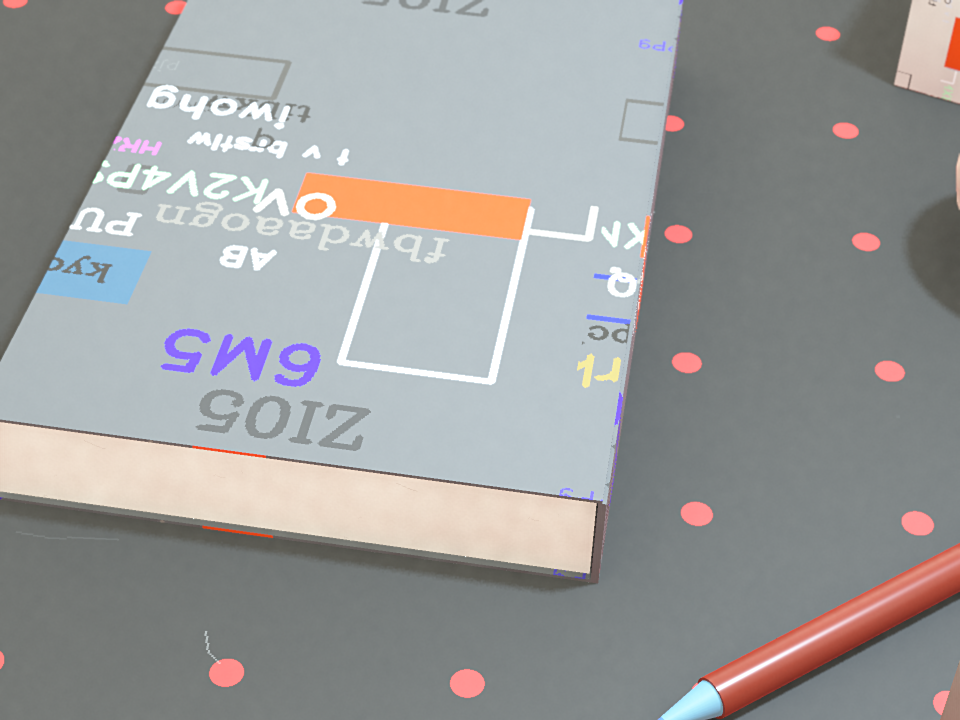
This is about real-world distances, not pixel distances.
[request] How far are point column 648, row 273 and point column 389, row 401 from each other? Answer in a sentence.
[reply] My estimate is 0.119 meters.
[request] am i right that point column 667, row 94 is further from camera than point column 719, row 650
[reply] yes
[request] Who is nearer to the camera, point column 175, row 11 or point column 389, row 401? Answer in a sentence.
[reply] Point column 389, row 401 is closest.
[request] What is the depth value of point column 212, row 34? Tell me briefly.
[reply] 0.580 meters.
